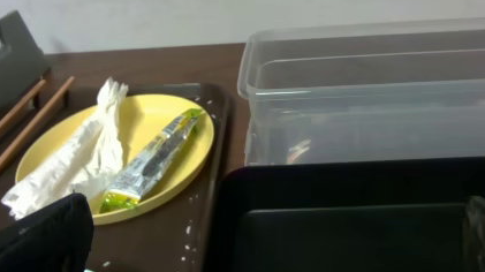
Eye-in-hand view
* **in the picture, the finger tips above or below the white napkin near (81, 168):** below
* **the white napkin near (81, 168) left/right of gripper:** left
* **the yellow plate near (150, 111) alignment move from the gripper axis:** left by 139 millimeters, down by 124 millimeters
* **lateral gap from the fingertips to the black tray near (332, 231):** right by 46 millimeters
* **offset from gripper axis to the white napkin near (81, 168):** left by 177 millimeters, down by 136 millimeters
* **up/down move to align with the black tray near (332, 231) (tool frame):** down by 142 millimeters
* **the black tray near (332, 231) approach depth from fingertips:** 142 millimeters
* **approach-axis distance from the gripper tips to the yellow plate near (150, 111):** 303 millimeters
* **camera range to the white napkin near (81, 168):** 344 millimeters
